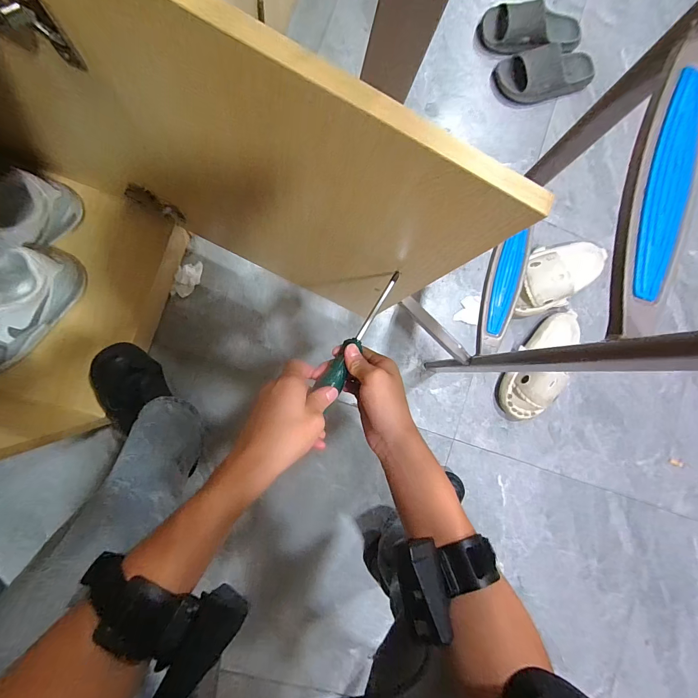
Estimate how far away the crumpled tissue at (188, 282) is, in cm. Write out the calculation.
Edges: (192, 262), (181, 298)
Real size parallel to the image plane ≈ 7.9 cm
Size in pixels = √((192 - 181)² + (298 - 262)²) = 38 px
Focal length ≈ 350 px
Depth = focal length · real size / size in pixels = 350 · 7.9 / 38 = 72.8 cm
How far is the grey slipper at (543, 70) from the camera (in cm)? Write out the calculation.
Edges: (495, 88), (592, 60)
Real size parallel to the image plane ≈ 25.3 cm
Size in pixels = √((592 - 495)² + (88 - 60)²) = 101 px
Depth = focal length · real size / size in pixels = 350 · 25.3 / 101 = 87.7 cm
